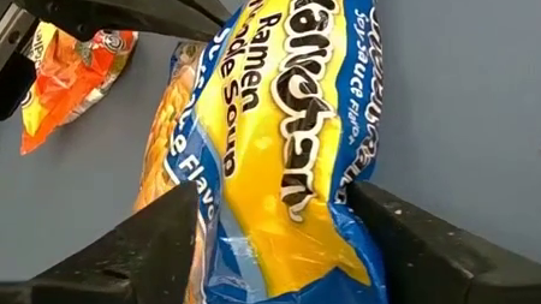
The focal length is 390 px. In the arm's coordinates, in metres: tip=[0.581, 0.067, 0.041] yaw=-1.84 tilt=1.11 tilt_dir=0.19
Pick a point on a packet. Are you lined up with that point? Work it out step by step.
Packet: pixel (283, 126)
Where the gripper would land if it went straight down: (283, 200)
Error right in the picture ≈ 0.011 m
Error up in the picture ≈ 0.013 m
Picture right, in the arm's axes = (cos(yaw), sin(yaw)) = (cos(-1.84), sin(-1.84)) = (-0.266, -0.964)
Picture up, in the arm's axes = (-sin(yaw), cos(yaw)) = (0.964, -0.266)
Move = error right · picture right + error up · picture up = 0.011 · (-0.266, -0.964) + 0.013 · (0.964, -0.266) = (0.010, -0.014) m
New position = tip + move = (0.581, 0.067) + (0.010, -0.014) = (0.591, 0.053) m
Length of the move = √(0.010² + (-0.014)²) = 0.017 m
Lined up (within 0.02 m)? 0.017 < 0.02, so yes
